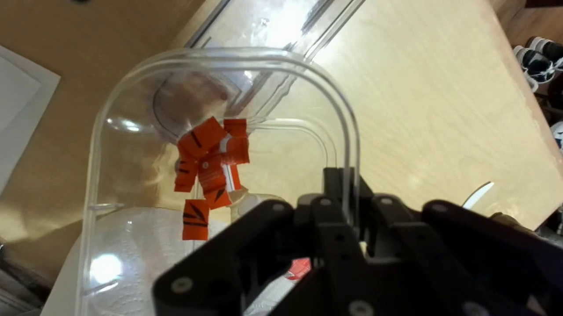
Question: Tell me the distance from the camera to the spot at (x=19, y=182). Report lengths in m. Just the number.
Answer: 0.28

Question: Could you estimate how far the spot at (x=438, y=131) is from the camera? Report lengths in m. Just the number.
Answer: 0.40

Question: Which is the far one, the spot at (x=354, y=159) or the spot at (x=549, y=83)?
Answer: spot at (x=549, y=83)

